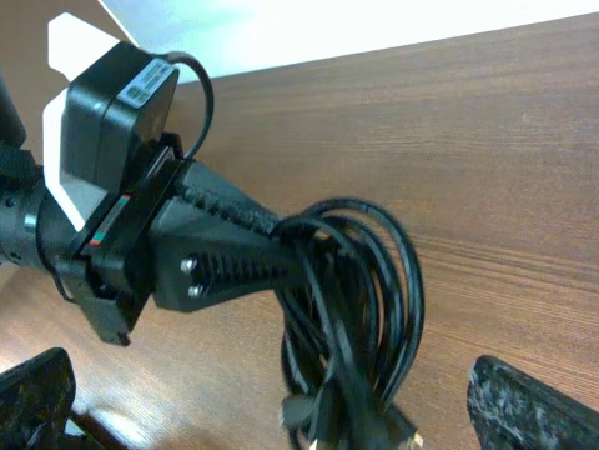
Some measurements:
1. Where along the depth axis is pixel (357, 68), counting from the camera?
~73.3 cm
2. Pixel (562, 284): more than 20 cm from the lens or not?
Yes
3. Length of the straight line joining pixel (195, 26) and pixel (562, 284)?
~85.3 cm
4. Which one's nearer, pixel (177, 163) or pixel (56, 85)?
Pixel (177, 163)
5. Looking at this photo, what's the depth of pixel (562, 130)?
~47.2 cm
6. What distance is pixel (195, 26) from the camera at?
~88.8 cm
7. What's the depth to pixel (401, 215)?
~49.8 cm
